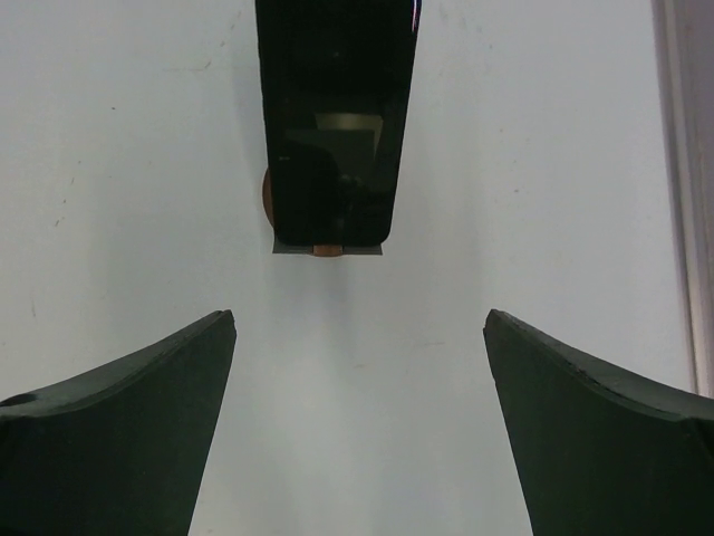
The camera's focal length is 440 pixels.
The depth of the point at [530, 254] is thirty-five centimetres.
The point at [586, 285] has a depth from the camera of thirty-five centimetres.
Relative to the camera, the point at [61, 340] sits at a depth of thirty centimetres.
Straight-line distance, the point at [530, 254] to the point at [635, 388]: twenty-eight centimetres.
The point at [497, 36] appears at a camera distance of thirty-five centimetres.
